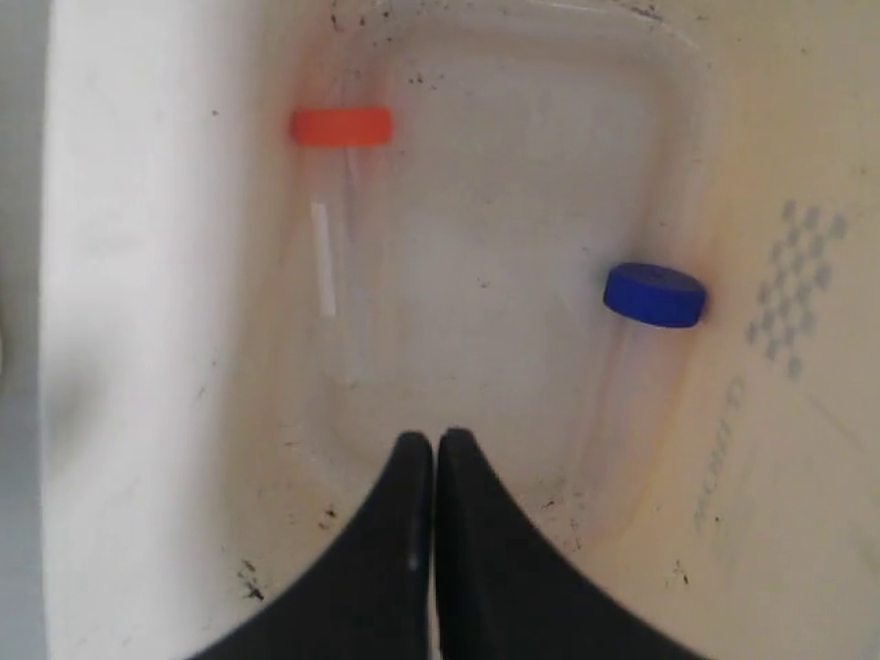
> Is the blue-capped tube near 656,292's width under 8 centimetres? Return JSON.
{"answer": true}
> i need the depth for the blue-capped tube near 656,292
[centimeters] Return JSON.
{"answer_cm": 23.5}
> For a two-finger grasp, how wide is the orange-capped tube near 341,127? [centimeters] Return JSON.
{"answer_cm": 1.4}
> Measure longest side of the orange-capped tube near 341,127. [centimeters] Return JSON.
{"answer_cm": 3.7}
